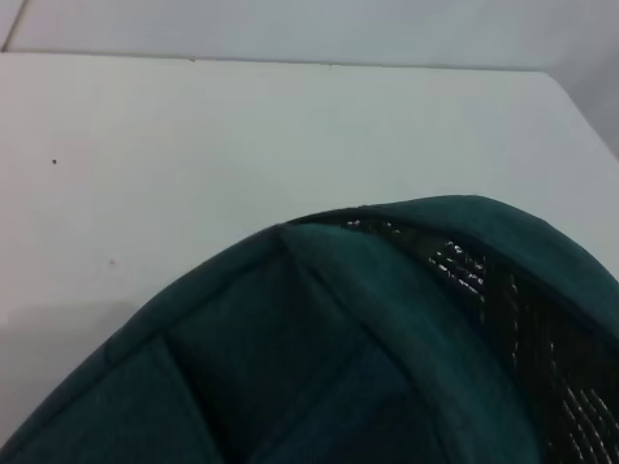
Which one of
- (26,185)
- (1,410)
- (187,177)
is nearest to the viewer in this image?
(1,410)

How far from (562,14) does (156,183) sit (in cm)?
47.3

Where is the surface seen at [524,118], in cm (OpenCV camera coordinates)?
(20.4, -10.8, 75.1)

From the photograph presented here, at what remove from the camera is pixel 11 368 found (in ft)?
1.02

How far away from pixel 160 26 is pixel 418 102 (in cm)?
25.7

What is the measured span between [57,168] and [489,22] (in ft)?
1.36

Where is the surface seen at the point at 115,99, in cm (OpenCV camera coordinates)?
(-10.4, -7.1, 43.3)

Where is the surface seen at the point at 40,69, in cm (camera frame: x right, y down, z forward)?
(-13.7, -8.3, 41.4)

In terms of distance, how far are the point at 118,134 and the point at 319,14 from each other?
0.17 metres

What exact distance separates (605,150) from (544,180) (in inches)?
6.74

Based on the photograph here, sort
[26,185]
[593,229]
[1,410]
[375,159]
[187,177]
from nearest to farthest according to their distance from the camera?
[1,410] < [26,185] < [187,177] < [375,159] < [593,229]

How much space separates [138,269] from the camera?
376 millimetres

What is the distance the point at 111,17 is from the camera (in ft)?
1.38

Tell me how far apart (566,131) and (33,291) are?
1.991 ft

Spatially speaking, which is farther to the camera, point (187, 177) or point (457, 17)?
point (457, 17)

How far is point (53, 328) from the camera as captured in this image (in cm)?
33.2

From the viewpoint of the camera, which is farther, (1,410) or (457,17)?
(457,17)

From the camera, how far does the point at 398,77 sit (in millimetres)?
642

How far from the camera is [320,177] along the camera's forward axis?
0.51m

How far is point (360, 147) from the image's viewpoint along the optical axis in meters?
0.55

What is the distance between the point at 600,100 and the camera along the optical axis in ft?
3.47

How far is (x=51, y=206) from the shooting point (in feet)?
1.21

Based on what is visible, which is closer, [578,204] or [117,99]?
[117,99]
